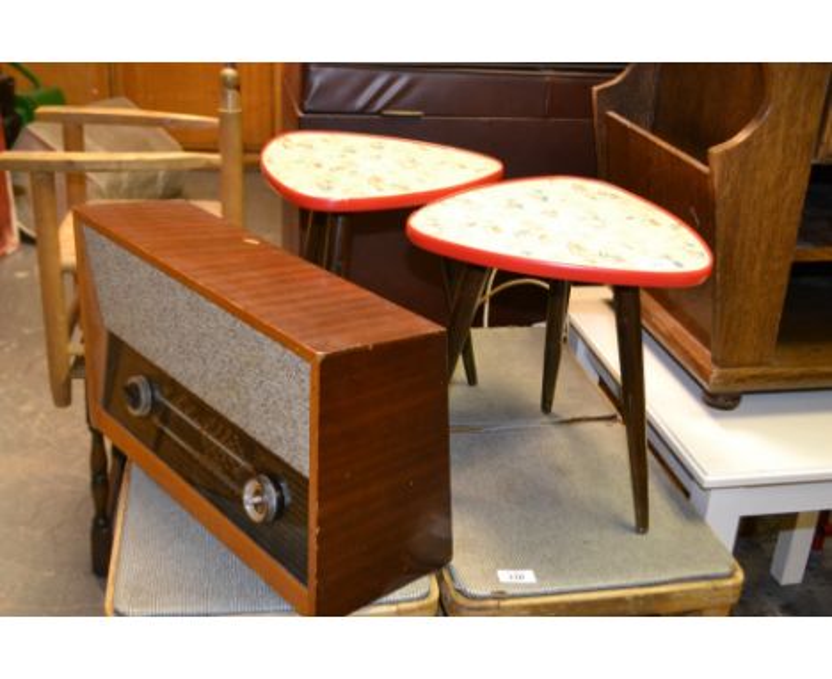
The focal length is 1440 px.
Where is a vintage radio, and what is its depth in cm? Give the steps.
Location: (267, 400)
Edge pixels: (79, 208), (434, 567)
Apparent size = sqrt((434 - 79)^2 + (567 - 208)^2) = 505 px
Physical size ≈ 54.4 cm
Distance = focal length * physical size / apparent size = 1440 * 54.4 / 505 = 155.1 cm
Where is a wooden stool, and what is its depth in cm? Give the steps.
Location: (568, 255)
Edge pixels: (468, 191), (642, 368)
Apparent size = sqrt((642 - 468)^2 + (368 - 191)^2) = 248 px
Physical size ≈ 30.2 cm
Distance = focal length * physical size / apparent size = 1440 * 30.2 / 248 = 175.4 cm
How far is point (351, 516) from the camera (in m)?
1.503
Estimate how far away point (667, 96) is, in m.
2.344
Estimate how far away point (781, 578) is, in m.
2.429
